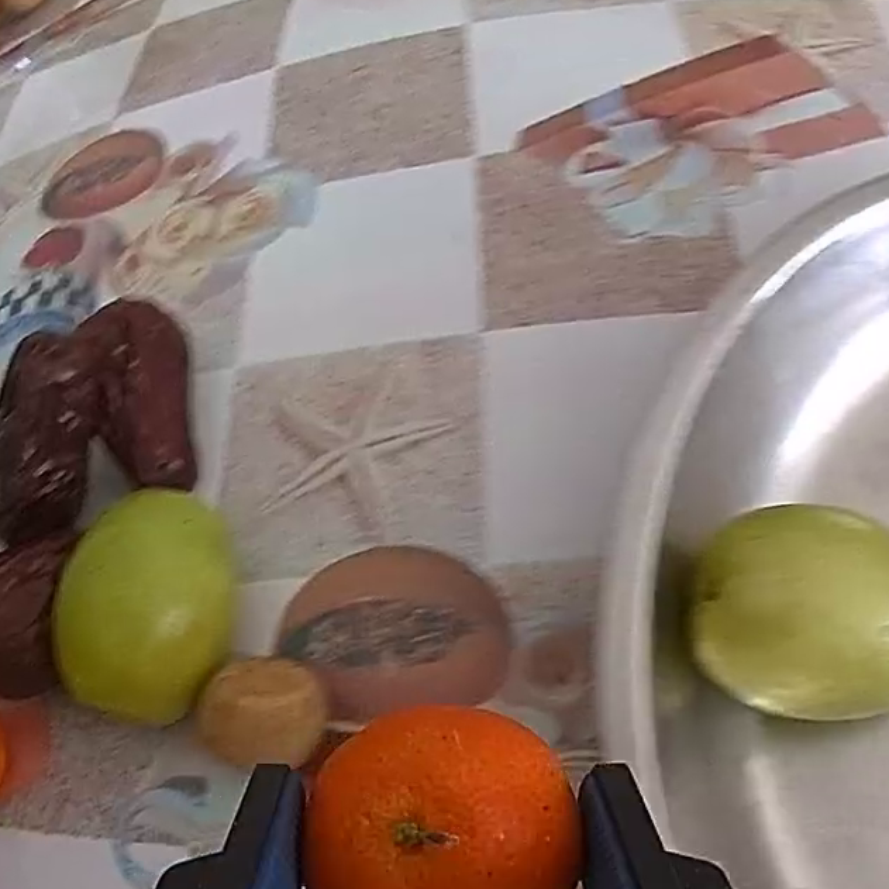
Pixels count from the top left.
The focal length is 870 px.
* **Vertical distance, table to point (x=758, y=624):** 3 centimetres
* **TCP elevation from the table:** 3 centimetres
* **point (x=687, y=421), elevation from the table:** 3 centimetres
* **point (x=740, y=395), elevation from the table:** 2 centimetres
